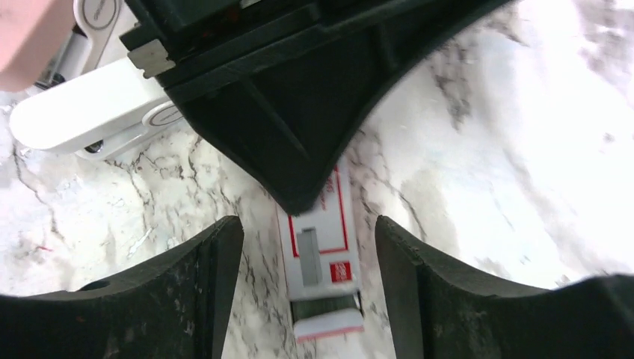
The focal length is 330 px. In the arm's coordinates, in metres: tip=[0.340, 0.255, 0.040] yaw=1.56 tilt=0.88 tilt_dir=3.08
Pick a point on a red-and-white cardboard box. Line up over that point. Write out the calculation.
Red-and-white cardboard box: pixel (320, 250)
Going straight down, the gripper lands at: (306, 217)
Error right in the picture ≈ 0.006 m
Error up in the picture ≈ -0.016 m
Picture right, in the arm's axes = (cos(yaw), sin(yaw)) = (cos(1.56), sin(1.56)) = (0.011, 1.000)
Picture up, in the arm's axes = (-sin(yaw), cos(yaw)) = (-1.000, 0.011)
Move = error right × picture right + error up × picture up = 0.006 × (0.011, 1.000) + (-0.016) × (-1.000, 0.011) = (0.016, 0.006) m
Goal = tip + move = (0.340, 0.255) + (0.016, 0.006) = (0.356, 0.261) m
Distance to move = √(0.016² + 0.006²) = 0.017 m
Lined up already (within 0.02 m)? 0.017 < 0.02, so yes
